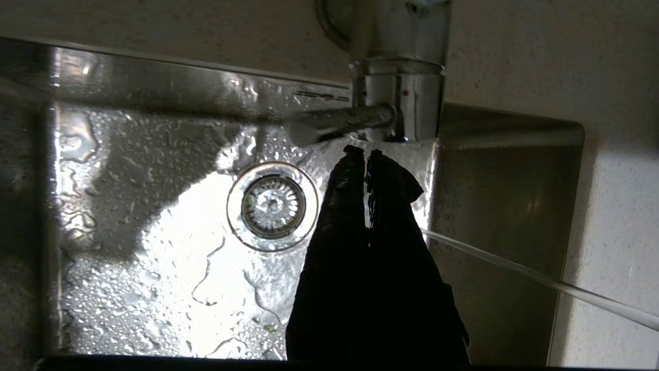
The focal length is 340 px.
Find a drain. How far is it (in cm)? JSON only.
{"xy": [273, 195], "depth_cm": 42.4}
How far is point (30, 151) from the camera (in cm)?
30.6
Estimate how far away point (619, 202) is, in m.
0.34
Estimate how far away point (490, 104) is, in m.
0.27
